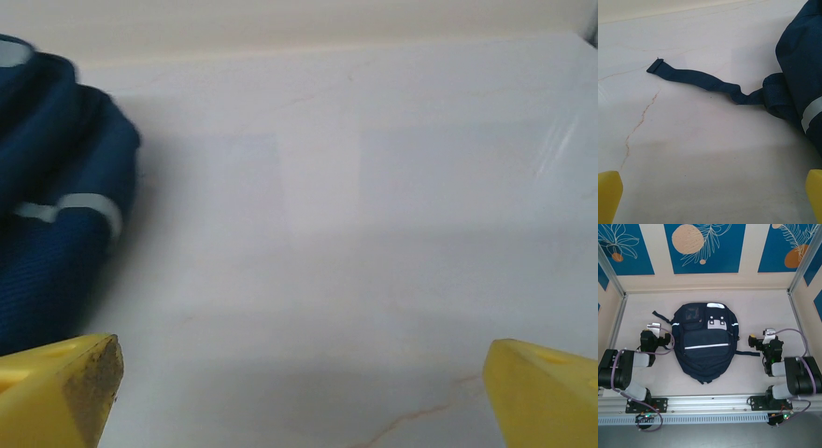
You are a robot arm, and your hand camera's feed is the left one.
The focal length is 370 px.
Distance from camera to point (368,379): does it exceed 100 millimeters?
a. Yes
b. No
a.
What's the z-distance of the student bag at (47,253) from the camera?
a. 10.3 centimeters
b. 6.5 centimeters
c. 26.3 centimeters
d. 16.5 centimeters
d.
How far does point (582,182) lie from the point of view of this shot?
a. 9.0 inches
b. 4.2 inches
a.
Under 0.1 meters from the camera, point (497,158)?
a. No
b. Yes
a.
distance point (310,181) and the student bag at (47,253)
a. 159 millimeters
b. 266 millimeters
a.
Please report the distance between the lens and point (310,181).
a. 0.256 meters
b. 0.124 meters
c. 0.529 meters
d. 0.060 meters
a.
